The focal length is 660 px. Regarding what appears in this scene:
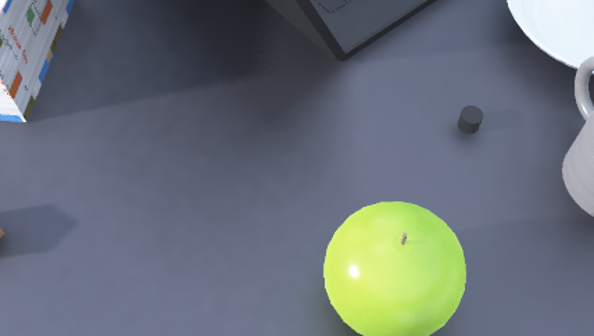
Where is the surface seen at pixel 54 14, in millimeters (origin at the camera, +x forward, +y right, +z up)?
(532, -191, 121)

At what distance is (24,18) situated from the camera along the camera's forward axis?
1.586 ft

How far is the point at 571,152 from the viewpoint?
46.2cm

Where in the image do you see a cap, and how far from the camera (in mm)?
[469,120], 483 mm

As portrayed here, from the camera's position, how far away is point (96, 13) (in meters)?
0.561

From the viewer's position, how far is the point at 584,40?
1.765 ft

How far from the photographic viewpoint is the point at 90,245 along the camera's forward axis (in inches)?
17.52

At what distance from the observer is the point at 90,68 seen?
528 mm

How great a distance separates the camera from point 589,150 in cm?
42.9

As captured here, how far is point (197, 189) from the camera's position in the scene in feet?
1.535

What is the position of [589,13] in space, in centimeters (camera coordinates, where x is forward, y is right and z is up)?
(55.5, 25.0, 13.2)
